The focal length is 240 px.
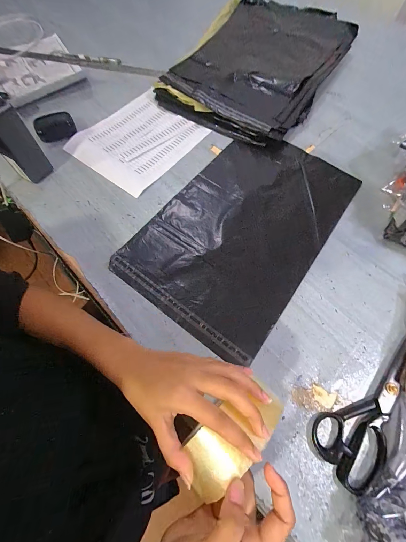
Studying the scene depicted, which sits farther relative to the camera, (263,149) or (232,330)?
(263,149)

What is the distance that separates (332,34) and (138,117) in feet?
1.906

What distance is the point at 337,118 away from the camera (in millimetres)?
574

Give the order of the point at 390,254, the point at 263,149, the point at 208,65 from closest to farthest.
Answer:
1. the point at 390,254
2. the point at 263,149
3. the point at 208,65

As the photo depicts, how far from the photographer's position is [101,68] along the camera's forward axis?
2.165 feet

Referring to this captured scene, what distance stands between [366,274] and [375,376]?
0.163m

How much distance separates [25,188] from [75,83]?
0.351 metres

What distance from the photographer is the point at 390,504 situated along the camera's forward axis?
0.856ft

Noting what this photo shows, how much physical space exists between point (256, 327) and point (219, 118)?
1.525ft

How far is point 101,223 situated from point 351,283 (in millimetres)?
450

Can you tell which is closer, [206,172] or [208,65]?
[206,172]

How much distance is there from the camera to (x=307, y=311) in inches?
15.09

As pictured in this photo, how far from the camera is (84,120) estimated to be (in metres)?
0.599

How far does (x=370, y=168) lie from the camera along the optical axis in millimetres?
514

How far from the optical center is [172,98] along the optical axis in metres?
0.571

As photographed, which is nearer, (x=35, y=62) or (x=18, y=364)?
(x=18, y=364)

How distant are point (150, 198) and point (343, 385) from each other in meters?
0.440

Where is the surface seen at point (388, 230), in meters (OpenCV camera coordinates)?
(0.330, -0.073, 0.433)

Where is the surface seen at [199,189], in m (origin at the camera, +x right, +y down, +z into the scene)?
(-0.007, -0.160, 0.480)

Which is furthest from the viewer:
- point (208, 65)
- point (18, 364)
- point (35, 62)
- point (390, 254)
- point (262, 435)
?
point (35, 62)

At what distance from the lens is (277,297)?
0.391m

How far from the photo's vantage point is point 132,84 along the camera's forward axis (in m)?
0.647

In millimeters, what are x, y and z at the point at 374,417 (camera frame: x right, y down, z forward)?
(223, 191, 316)
